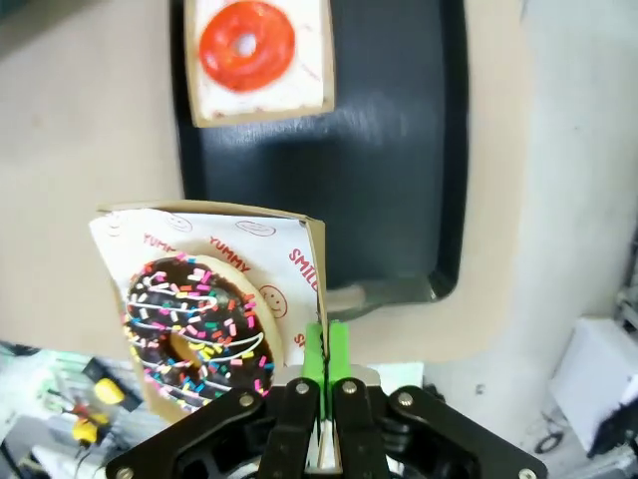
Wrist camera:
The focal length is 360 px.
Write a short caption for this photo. A robotic gripper handles a boxed donut next to a dark tray.
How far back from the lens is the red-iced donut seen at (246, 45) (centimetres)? 28.6
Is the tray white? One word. No
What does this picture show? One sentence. A gripper with green fingertips holds the edge of a box containing a chocolate-iced donut with sprinkles, beside a black tray with a red-iced donut in another box.
